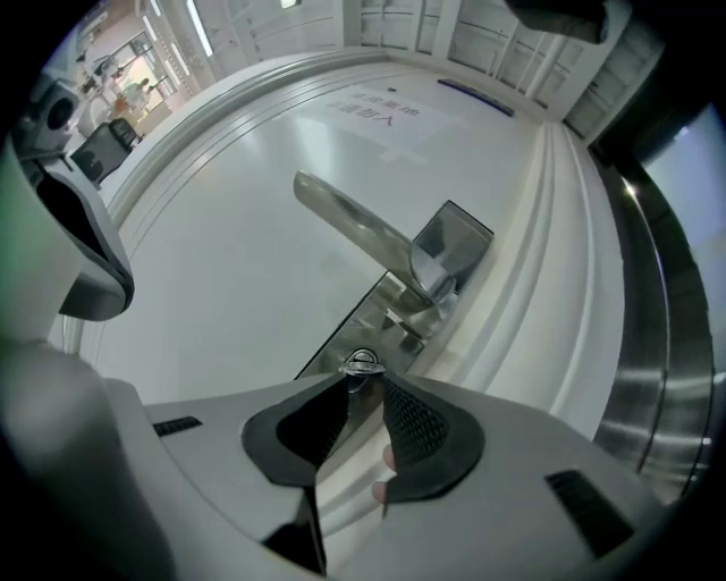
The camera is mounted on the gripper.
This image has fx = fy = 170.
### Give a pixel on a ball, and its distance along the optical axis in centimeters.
not in the image

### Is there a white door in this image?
yep

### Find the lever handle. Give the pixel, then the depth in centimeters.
(353, 230), 10.3 cm

